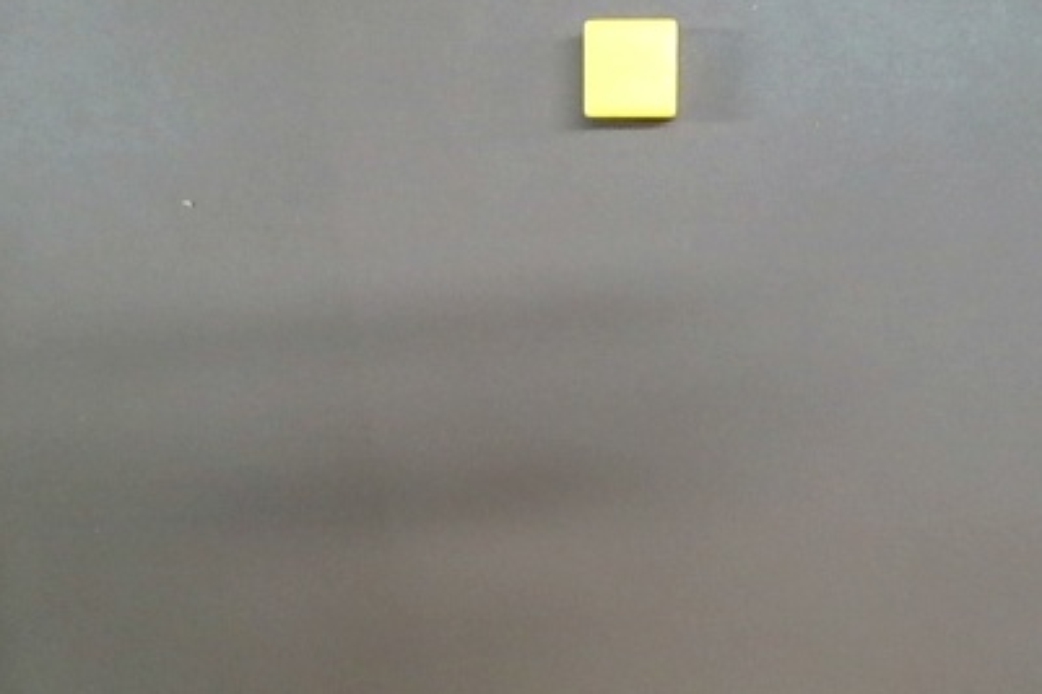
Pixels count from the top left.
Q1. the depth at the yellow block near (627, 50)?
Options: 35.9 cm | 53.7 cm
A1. 53.7 cm

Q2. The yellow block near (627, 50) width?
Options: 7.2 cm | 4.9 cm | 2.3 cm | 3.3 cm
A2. 4.9 cm

